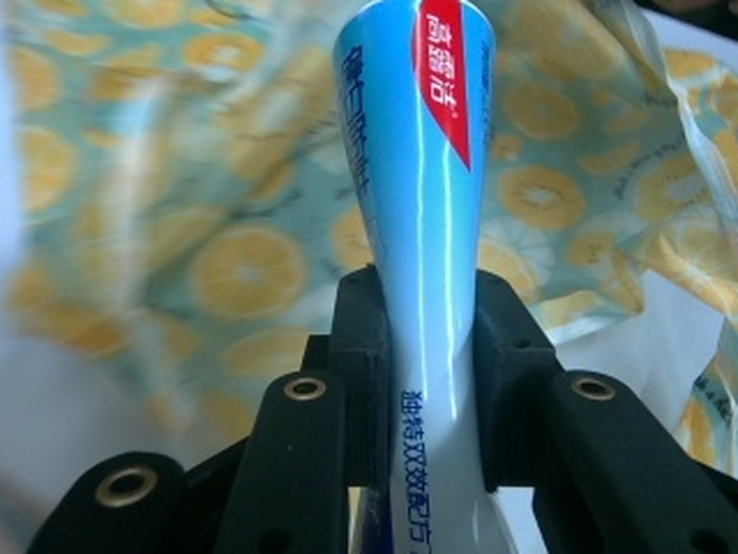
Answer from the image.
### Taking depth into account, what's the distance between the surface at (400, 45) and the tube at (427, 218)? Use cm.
Best guess: 3.4 cm.

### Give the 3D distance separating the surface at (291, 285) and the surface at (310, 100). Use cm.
Approximately 11.8 cm.

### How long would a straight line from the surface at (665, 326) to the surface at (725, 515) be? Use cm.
roughly 22.8 cm

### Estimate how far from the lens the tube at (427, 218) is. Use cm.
I'd say 9.1 cm.

